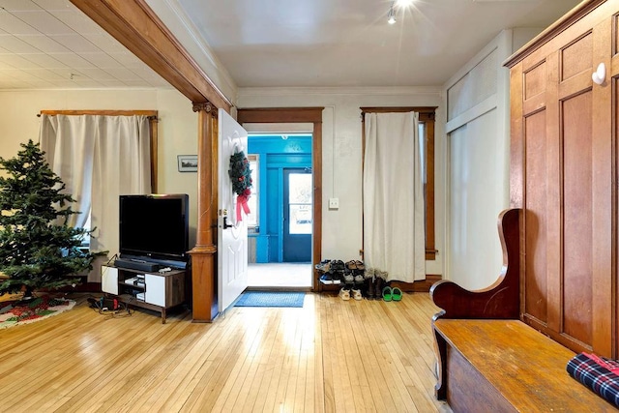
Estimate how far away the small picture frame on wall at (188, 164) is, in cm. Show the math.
Edge pixels: (177, 163), (197, 163)
Real size: about 25.5 cm
Apparent size = 197 - 177 = 20 px
Focal length: about 290 px
Distance from the camera = focal length * real size / apparent size = 290 * 25.5 / 20 = 369.8 cm
